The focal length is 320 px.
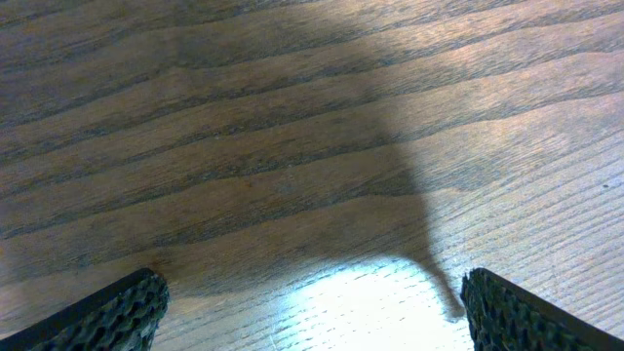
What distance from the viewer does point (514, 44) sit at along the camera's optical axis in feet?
0.344

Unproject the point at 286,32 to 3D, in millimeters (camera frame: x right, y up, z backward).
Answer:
(-8, 42, -93)

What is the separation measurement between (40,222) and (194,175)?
0.045m

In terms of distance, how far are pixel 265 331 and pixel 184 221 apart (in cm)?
4.5

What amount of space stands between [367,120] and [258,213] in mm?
45

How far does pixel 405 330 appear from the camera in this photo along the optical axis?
4.50 inches

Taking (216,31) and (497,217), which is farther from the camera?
(497,217)

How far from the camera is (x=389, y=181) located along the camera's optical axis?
0.344 feet

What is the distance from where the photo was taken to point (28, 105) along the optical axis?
85 mm

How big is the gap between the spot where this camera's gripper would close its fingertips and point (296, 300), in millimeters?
14

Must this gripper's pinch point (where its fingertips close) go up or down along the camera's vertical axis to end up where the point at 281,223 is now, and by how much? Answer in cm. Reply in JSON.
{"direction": "up", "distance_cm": 1.8}

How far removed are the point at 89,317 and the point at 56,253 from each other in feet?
0.121

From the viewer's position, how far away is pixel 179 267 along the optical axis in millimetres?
98

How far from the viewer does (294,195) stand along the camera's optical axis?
100mm

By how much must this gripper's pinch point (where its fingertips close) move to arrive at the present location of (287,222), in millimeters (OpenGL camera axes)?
(-8, 19, -6)

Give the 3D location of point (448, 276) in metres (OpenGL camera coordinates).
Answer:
(0.048, -0.037, -0.114)

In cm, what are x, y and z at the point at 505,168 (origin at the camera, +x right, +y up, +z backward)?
(6.8, 0.2, -11.1)

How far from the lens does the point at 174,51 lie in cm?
8.8

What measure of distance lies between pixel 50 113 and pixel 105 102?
0.048 ft

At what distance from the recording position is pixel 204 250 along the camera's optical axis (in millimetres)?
98

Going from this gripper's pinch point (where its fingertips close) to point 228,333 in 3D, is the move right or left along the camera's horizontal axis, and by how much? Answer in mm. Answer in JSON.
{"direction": "left", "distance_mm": 27}

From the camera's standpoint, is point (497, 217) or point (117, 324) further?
point (497, 217)

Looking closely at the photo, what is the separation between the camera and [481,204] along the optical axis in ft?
0.367

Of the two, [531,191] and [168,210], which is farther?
[531,191]

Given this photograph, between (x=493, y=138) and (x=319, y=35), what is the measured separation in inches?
2.71
